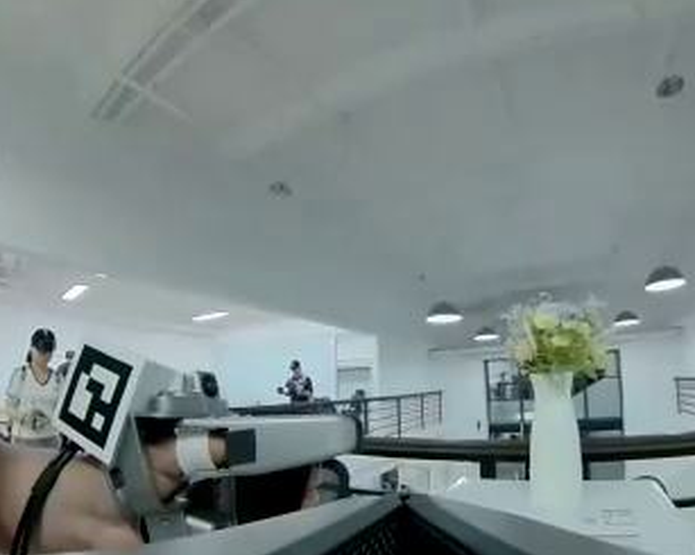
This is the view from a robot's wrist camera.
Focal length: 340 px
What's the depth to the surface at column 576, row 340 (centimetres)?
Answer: about 47.0 cm
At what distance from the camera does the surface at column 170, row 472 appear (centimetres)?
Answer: about 17.3 cm
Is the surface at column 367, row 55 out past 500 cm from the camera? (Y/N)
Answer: N
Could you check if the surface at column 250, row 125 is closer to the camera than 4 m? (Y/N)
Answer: Y
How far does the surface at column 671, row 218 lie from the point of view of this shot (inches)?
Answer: about 129.8 in
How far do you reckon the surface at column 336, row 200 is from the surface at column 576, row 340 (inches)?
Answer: about 147.5 in
